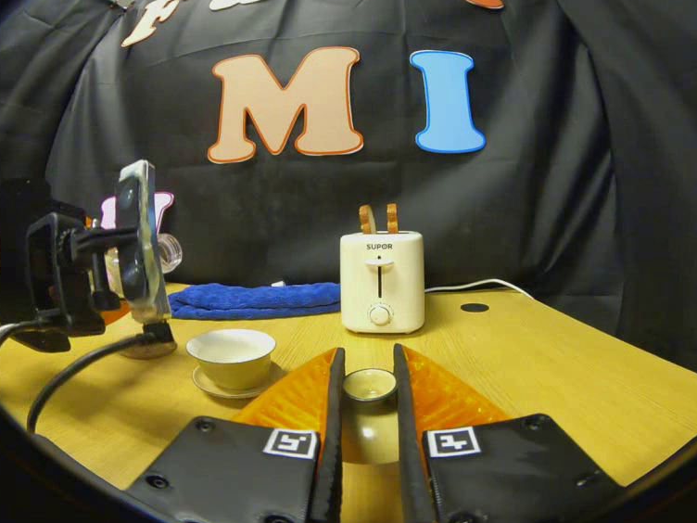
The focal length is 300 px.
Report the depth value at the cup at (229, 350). Roughly 24.6 centimeters.
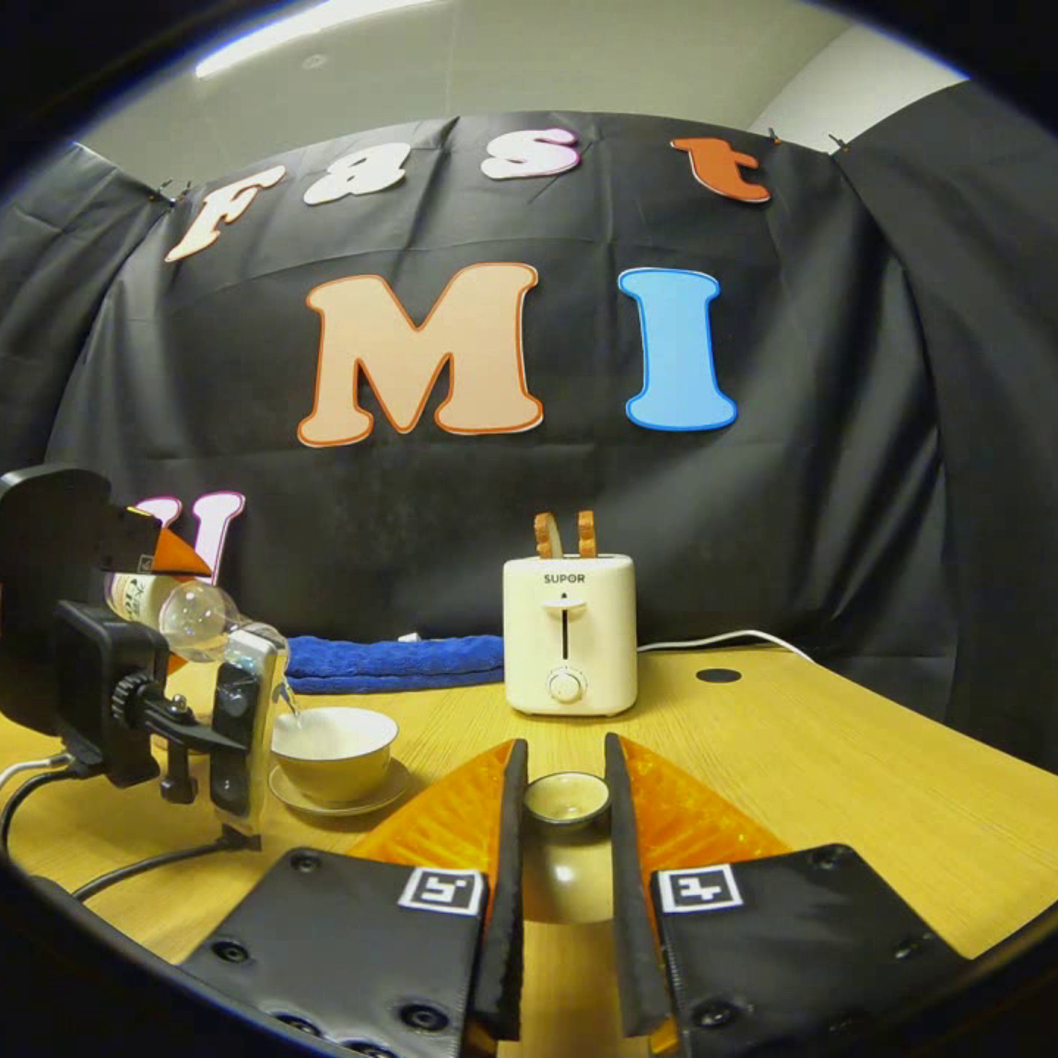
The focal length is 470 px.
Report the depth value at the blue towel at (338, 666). Roughly 49.2 centimeters.
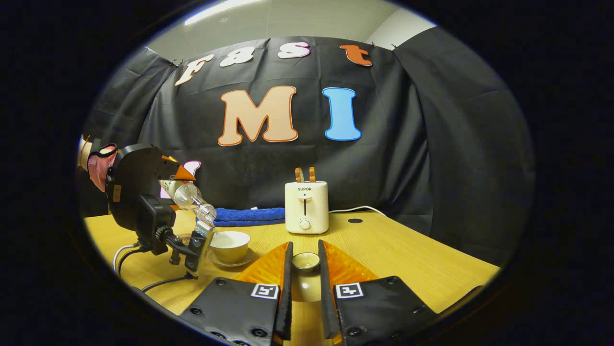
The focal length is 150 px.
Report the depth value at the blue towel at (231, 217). Roughly 49.1 centimeters.
